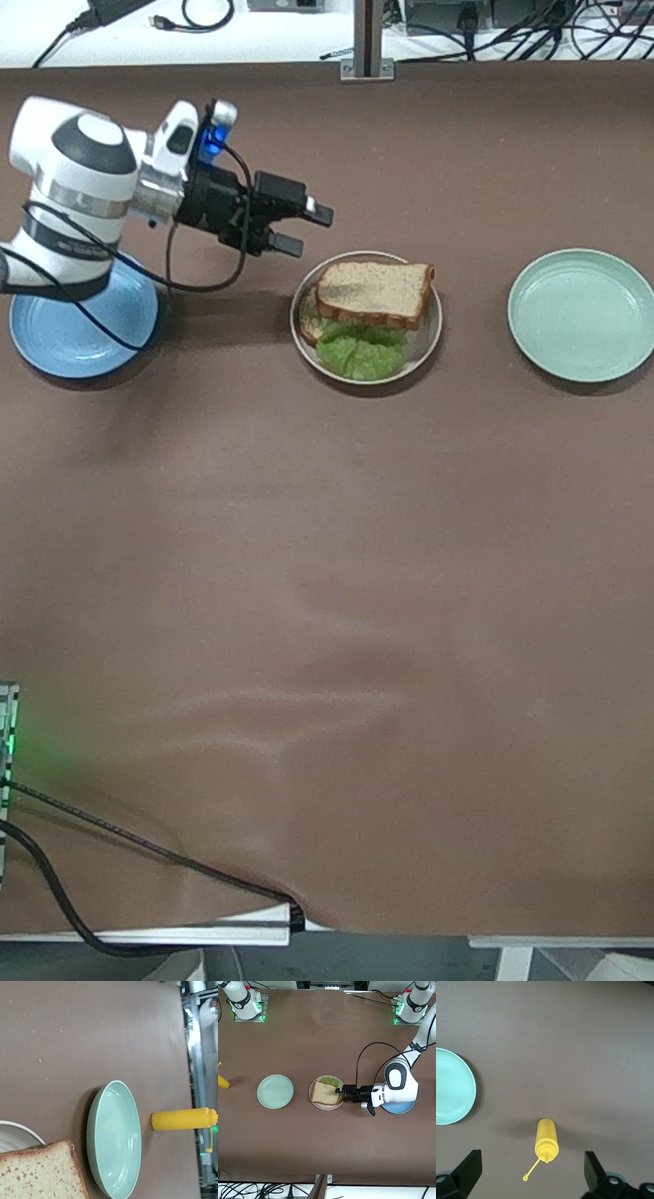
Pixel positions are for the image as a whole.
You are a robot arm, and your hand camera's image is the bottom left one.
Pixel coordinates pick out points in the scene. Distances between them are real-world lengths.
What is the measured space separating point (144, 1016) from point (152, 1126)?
0.290 meters

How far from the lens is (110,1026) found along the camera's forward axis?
1.947 ft

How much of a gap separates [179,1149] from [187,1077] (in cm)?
39.0

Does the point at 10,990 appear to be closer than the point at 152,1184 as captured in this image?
Yes

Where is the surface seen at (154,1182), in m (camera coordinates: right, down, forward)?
(0.117, 0.236, 0.767)

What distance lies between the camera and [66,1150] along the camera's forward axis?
28.7cm

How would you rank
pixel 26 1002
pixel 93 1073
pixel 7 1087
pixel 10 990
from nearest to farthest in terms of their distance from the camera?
pixel 7 1087, pixel 10 990, pixel 26 1002, pixel 93 1073

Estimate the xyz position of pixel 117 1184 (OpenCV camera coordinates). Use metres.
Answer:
(0.014, 0.165, 0.519)

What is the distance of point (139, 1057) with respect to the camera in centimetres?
74.5

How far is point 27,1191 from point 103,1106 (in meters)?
0.287

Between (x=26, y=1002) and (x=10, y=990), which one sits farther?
(x=26, y=1002)

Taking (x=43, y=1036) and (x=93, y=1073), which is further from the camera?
(x=93, y=1073)

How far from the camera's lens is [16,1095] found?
1.064 ft

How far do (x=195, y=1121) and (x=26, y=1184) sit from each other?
58.4cm

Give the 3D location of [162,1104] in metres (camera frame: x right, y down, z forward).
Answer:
(0.159, 0.045, 0.920)

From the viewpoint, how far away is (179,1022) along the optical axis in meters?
1.316

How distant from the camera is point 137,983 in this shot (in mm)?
790

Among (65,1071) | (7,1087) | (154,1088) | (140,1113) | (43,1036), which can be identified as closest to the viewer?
(7,1087)

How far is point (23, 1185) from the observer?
0.233 m

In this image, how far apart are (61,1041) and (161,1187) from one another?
1.821ft

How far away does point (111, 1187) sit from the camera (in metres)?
0.496

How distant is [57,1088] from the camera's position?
40.2 cm

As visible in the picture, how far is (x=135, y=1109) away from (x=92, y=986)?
235mm
